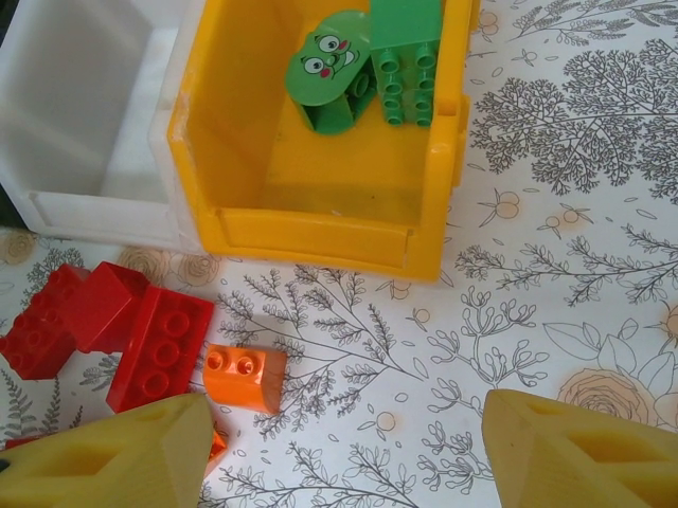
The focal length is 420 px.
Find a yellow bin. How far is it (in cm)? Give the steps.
Pixel: (318, 228)
Edge pixels: (174, 109), (464, 141)
Span in the image = √((464 − 174)² + (141 − 109)²) = 292 px
Actual span ≈ 12.3 cm
Distance from the camera = focal length × actual span / span in the image = 420 × 12.3 / 292 = 17.7 cm
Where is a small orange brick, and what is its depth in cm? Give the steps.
Pixel: (246, 378)
Edge pixels: (203, 372), (282, 383)
Span in the image = √((282 − 203)² + (383 − 372)²) = 80 px
Actual span ≈ 4.0 cm
Distance from the camera = focal length × actual span / span in the image = 420 × 4.0 / 80 = 21.0 cm
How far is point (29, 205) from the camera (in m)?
0.233
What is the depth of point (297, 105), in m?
0.226
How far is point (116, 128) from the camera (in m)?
0.285
